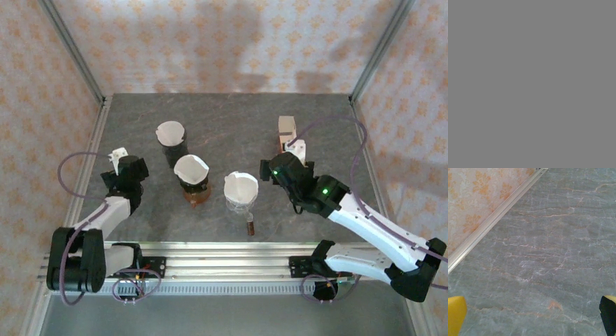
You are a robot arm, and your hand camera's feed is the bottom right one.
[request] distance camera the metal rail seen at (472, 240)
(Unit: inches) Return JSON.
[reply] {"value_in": 10.3}
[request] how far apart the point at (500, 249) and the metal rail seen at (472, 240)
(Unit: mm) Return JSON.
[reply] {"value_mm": 65}
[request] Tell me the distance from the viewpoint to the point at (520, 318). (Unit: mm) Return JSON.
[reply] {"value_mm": 177}
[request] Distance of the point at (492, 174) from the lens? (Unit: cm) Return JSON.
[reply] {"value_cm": 32.7}
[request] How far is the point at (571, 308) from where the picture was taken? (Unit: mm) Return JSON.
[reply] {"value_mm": 178}
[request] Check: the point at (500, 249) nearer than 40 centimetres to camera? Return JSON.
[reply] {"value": true}
